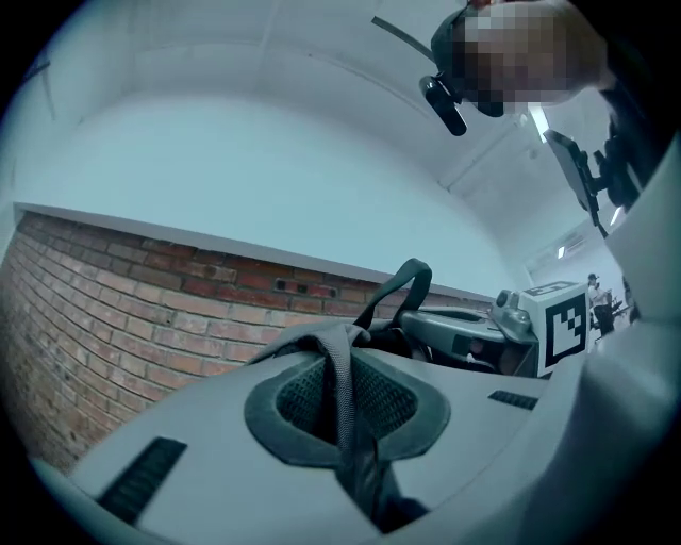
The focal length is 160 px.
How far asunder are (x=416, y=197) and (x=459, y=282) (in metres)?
0.620

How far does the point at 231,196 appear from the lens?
1.417 feet

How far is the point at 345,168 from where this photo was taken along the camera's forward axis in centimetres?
75.5

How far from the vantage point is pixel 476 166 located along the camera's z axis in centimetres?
131.5

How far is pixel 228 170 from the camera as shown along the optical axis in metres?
0.462

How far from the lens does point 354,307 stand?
24.14 inches

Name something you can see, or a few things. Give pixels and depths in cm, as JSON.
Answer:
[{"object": "strap", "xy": [341, 367], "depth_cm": 9.2}]

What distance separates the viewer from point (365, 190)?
0.740 m

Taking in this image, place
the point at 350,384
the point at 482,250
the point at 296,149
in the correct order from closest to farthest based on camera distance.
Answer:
the point at 350,384 < the point at 296,149 < the point at 482,250

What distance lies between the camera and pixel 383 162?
1.015 m

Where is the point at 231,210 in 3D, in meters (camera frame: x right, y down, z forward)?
(-0.331, -0.185, 0.415)

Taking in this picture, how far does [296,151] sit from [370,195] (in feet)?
1.390

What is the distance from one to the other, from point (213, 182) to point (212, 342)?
0.514 meters

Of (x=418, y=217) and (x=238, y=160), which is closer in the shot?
(x=238, y=160)

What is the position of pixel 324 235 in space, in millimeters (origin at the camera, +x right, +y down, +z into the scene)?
(-56, -117, 519)

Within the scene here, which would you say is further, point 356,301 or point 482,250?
point 482,250

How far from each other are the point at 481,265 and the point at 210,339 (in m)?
1.709

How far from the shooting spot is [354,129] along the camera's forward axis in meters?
1.146
